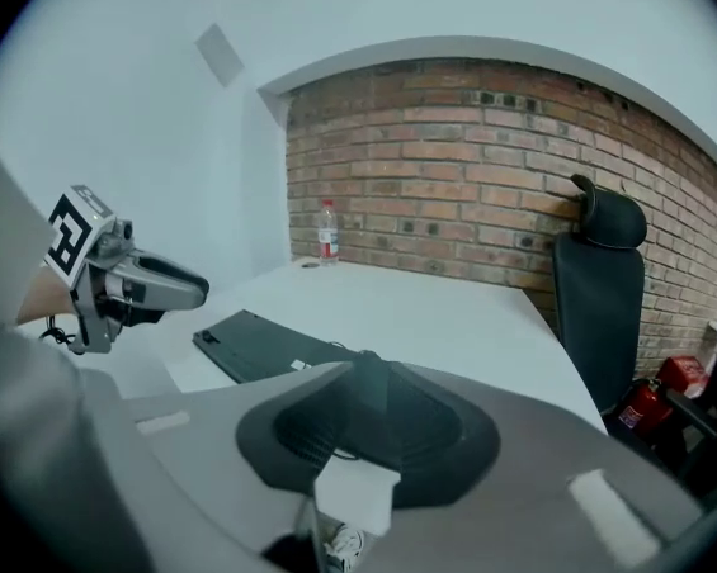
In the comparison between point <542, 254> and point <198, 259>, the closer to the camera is point <542, 254>.
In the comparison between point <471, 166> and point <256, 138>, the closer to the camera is point <471, 166>.
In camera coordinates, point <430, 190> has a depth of 50 centimetres.
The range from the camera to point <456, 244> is 53 centimetres.
